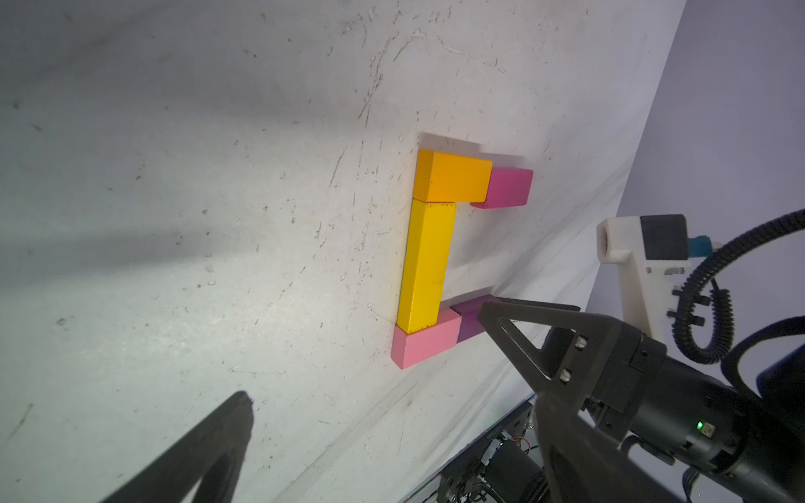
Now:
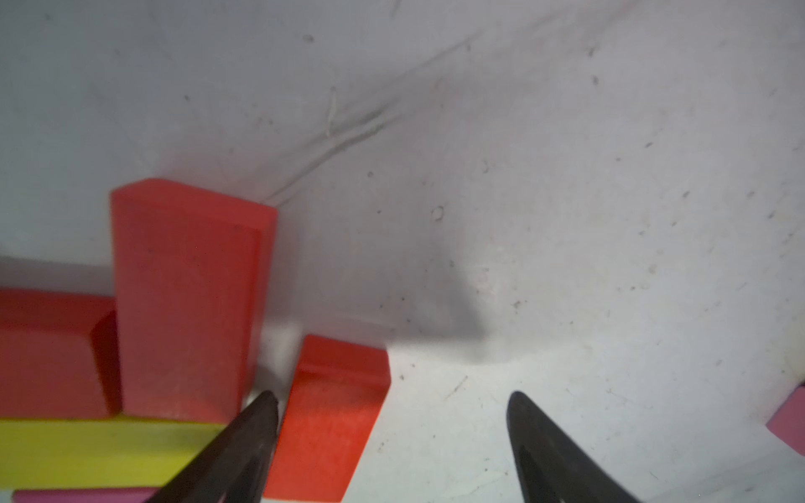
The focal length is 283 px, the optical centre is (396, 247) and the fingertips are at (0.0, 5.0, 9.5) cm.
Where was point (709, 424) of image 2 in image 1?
[346, 370]
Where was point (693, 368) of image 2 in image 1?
[303, 333]
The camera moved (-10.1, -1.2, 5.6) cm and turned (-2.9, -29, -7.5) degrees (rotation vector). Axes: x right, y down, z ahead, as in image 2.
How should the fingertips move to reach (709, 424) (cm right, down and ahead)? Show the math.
In image 1: (346, 370)
Lens distortion: small
Without the rotation = (346, 370) rotated by (2.9, 29, 7.5) degrees = (477, 358)
Disparity in x = 477 - 709 = -232 px
Pixels from centre = 477 - 396 = 81 px
Depth = (focal length * move right - pixels from centre * move ahead) / disparity = (283 * (-10.1) - 81 * 5.6) / (-232) = (-2858.3 - 453.6) / (-232) = -3311.9 / (-232) = 14.3 cm
Right of the camera: about 15.9 cm
Down from the camera: about 8.4 cm
Offset = (right, down, depth) - fingertips = (15.9, 8.4, 14.3) - (0.0, 5.0, 9.5) = (15.9, 3.4, 4.8) cm
Between the fingers? no
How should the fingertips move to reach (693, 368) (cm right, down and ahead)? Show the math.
In image 1: (303, 333)
Lens distortion: small
Without the rotation = (303, 333) rotated by (2.9, 29, 7.5) degrees = (441, 311)
Disparity in x = 441 - 693 = -252 px
Pixels from centre = 441 - 396 = 45 px
Depth = (focal length * move right - pixels from centre * move ahead) / disparity = (283 * (-10.1) - 45 * 5.6) / (-252) = (-2858.3 - 252) / (-252) = -3110.3 / (-252) = 12.3 cm
Right of the camera: about 13.0 cm
Down from the camera: about 4.9 cm
Offset = (right, down, depth) - fingertips = (13.0, 4.9, 12.3) - (0.0, 5.0, 9.5) = (13.0, -0.1, 2.8) cm
Between the fingers? no
